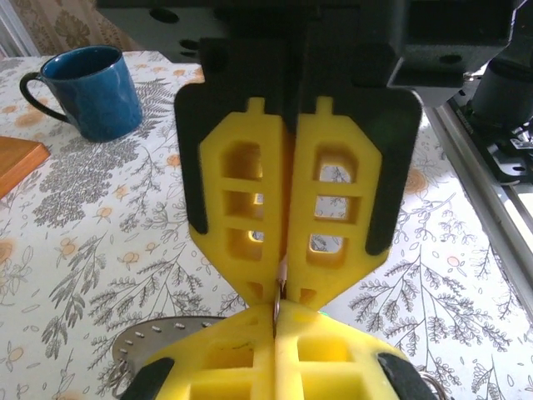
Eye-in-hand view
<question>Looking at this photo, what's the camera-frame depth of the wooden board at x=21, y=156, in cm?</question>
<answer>36.2</answer>
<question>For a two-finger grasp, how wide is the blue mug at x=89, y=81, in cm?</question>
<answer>11.6</answer>
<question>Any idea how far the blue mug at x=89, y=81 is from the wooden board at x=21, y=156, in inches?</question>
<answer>4.7</answer>
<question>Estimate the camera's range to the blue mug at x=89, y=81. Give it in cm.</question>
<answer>33.9</answer>
